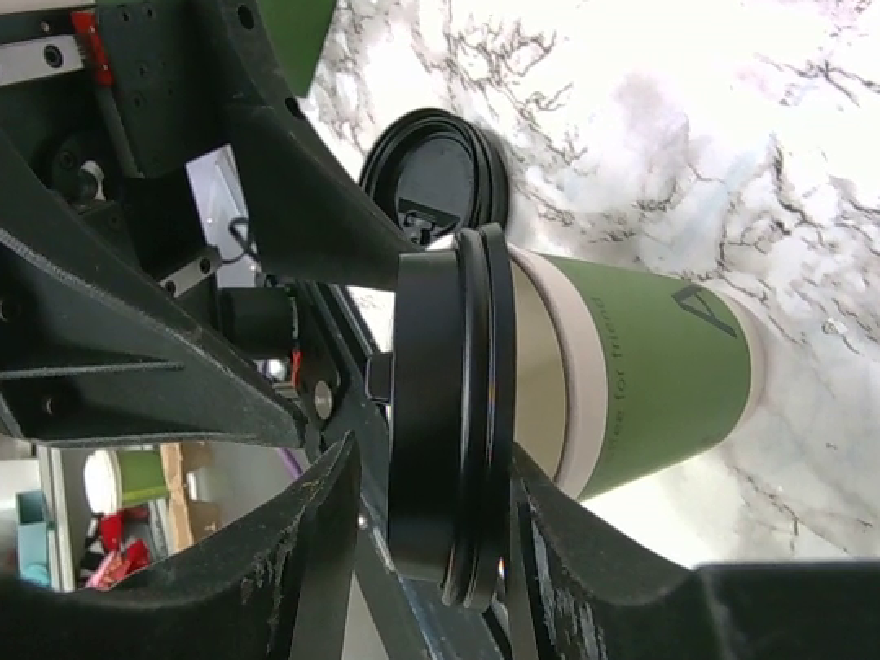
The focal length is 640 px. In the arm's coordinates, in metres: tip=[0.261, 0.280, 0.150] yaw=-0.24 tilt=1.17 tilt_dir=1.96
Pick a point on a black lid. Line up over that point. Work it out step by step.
Black lid: at (447, 372)
Spot straight below the gripper: (738, 413)
Offset right in the image ≈ 0.017 m, after correcting for the viewing angle (in raw pixels, the point is left of the landing spot)
Offset up in the image ≈ 0.019 m
Image right, in the arm's axes = (cos(yaw), sin(yaw)) = (cos(-0.24), sin(-0.24)) = (0.971, -0.238)
Image up, in the arm's axes = (-sin(yaw), cos(yaw)) = (0.238, 0.971)
Move = offset right × image right + offset up × image up = 0.017 × (0.971, -0.238) + 0.019 × (0.238, 0.971) = (0.021, 0.014) m
Target = tip + move = (0.261, 0.280) + (0.021, 0.014) = (0.282, 0.294) m
Distance to move = √(0.021² + 0.014²) = 0.025 m
Lined up before the move (within 0.02 m)? 0.025 ≥ 0.02, so no
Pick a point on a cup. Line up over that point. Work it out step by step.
Cup: at (639, 364)
Spot straight below the gripper: (738, 413)
Offset right in the image ≈ 0.021 m, after correcting for the viewing angle (in raw pixels, the point is left of the landing spot)
Offset up in the image ≈ 0.020 m
Image right, in the arm's axes = (cos(yaw), sin(yaw)) = (cos(-0.24), sin(-0.24)) = (0.971, -0.238)
Image up, in the arm's axes = (-sin(yaw), cos(yaw)) = (0.238, 0.971)
Move = offset right × image right + offset up × image up = 0.021 × (0.971, -0.238) + 0.020 × (0.238, 0.971) = (0.025, 0.014) m
Target = tip + move = (0.261, 0.280) + (0.025, 0.014) = (0.286, 0.294) m
Distance to move = √(0.025² + 0.014²) = 0.029 m
Lined up before the move (within 0.02 m)? 0.029 ≥ 0.02, so no
